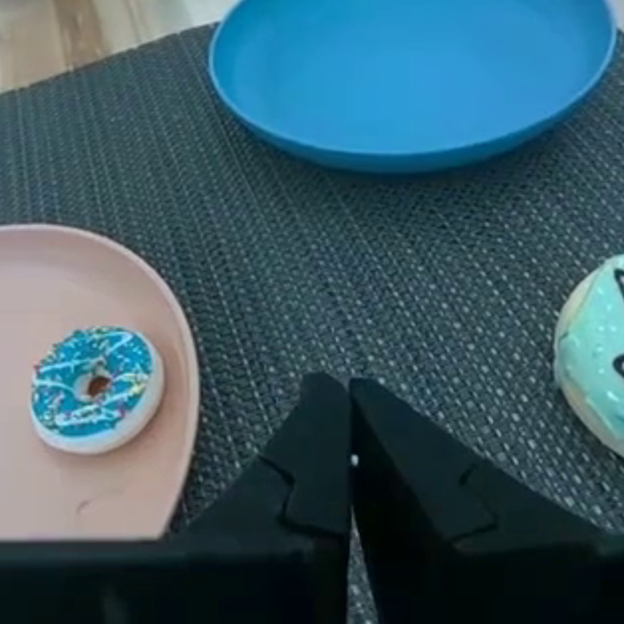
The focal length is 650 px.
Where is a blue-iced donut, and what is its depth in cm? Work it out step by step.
Position in the image: (98, 376)
Endpoints: (32, 389), (161, 389)
Size in pixels = 161 - 32 = 129 px
Real size ≈ 4.7 cm
Distance from the camera = focal length * real size / size in pixels = 650 * 4.7 / 129 = 23.7 cm
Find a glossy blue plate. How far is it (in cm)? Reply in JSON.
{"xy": [416, 48], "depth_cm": 35.7}
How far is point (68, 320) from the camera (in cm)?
26.5
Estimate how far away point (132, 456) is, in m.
0.225
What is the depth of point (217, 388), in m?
0.246
